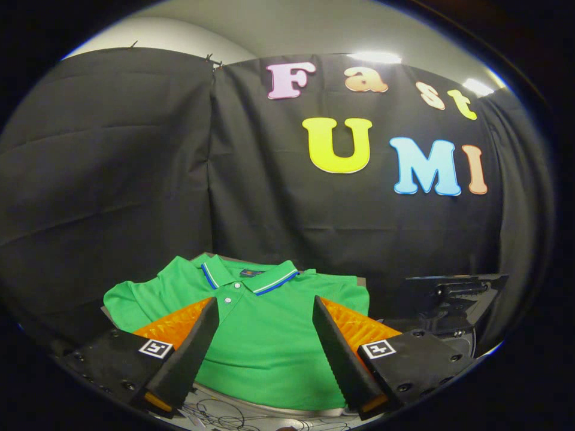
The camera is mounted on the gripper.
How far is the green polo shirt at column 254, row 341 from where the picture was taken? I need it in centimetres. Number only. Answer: 18.1
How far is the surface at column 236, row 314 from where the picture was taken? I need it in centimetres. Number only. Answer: 22.8
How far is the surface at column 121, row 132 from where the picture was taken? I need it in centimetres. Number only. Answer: 44.2
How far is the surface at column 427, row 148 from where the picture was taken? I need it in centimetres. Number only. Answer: 72.6
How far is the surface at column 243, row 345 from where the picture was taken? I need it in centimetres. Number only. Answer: 17.3
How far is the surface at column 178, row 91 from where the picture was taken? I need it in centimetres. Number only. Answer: 62.2
